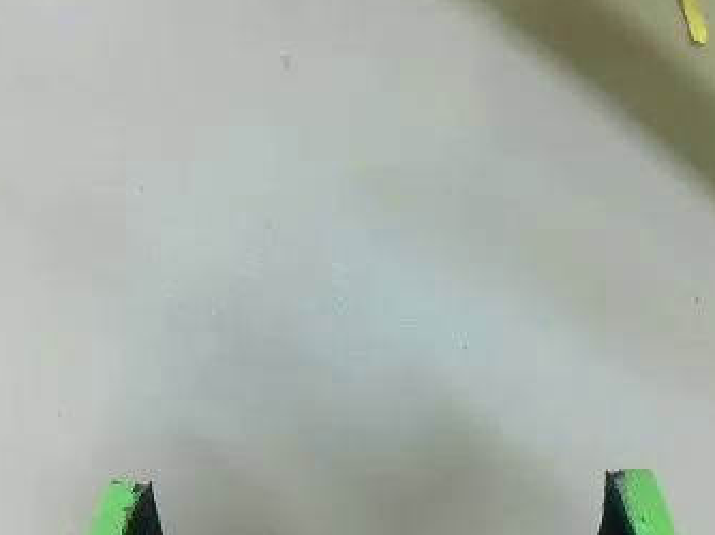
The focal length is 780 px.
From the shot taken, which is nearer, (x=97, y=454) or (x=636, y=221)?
(x=97, y=454)

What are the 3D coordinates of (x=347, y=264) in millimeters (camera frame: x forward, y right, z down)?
(248, -3, -1)

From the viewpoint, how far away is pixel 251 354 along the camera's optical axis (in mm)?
242

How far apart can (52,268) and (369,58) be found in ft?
0.414

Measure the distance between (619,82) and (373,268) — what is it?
114 millimetres

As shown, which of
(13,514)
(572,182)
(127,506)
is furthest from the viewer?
(572,182)

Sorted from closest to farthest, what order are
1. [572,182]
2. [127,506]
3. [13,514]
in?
1. [127,506]
2. [13,514]
3. [572,182]

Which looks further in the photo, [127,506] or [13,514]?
[13,514]

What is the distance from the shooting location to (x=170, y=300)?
0.241m

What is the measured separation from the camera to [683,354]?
258 millimetres

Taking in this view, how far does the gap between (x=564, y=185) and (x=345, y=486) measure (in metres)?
0.125

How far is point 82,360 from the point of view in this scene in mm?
236

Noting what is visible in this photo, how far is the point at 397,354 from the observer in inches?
9.73

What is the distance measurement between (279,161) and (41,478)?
0.130 metres

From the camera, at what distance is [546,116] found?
0.857ft

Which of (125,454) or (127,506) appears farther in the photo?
(125,454)

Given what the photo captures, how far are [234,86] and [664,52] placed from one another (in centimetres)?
16.0

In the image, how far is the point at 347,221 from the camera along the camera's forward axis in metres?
0.250

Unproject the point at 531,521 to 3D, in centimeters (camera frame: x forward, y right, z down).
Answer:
(24.6, 5.9, 8.5)

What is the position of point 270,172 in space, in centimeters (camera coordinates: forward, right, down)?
(24.9, -2.8, -3.1)

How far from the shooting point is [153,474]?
235mm

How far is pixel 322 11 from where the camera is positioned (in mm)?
256

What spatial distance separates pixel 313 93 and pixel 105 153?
2.82 inches
